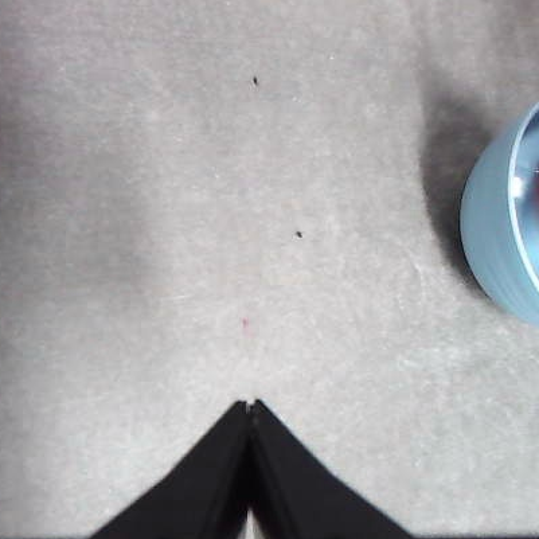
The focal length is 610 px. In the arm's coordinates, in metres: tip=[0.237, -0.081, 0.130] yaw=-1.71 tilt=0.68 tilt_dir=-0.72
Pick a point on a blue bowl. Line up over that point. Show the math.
Blue bowl: at (520, 265)
Where the gripper would land: (123, 432)
Offset right in the image ≈ 0.156 m
Offset up in the image ≈ 0.067 m
Image right, in the arm's axes = (cos(yaw), sin(yaw)) = (cos(-1.71), sin(-1.71)) = (-0.139, -0.990)
Image up, in the arm's axes = (-sin(yaw), cos(yaw)) = (0.990, -0.139)
Move = offset right × image right + offset up × image up = 0.156 × (-0.139, -0.990) + 0.067 × (0.990, -0.139) = (0.045, -0.164) m
Target = tip + move = (0.237, -0.081) + (0.045, -0.164) = (0.282, -0.245) m
Length of the move = √(0.045² + (-0.164)²) = 0.170 m
Lined up to begin with (within 0.02 m)? 0.170 ≥ 0.02, so no
